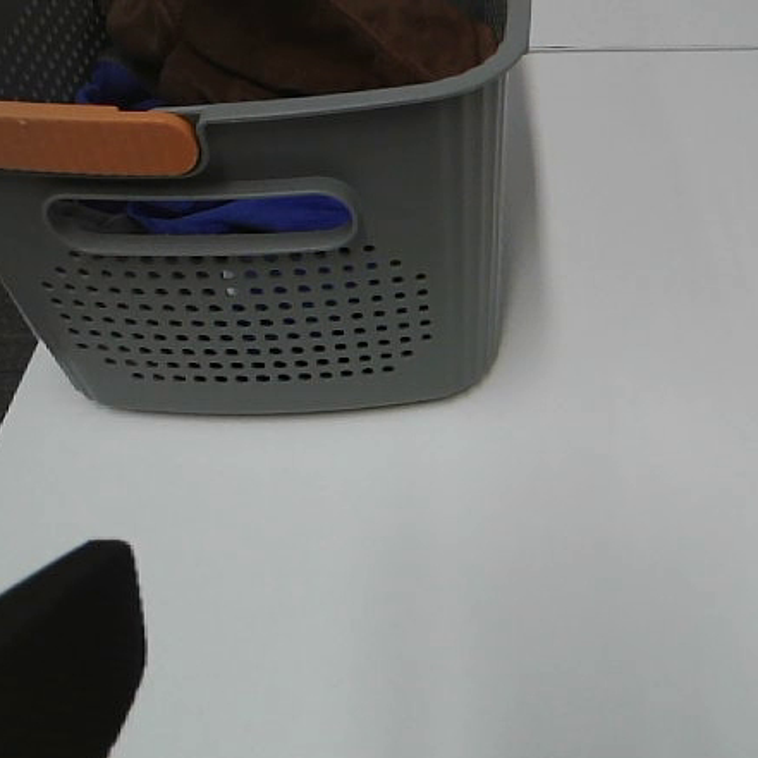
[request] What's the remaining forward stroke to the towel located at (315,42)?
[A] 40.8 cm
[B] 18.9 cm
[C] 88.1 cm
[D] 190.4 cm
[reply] A
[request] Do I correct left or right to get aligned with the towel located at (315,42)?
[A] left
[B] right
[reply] A
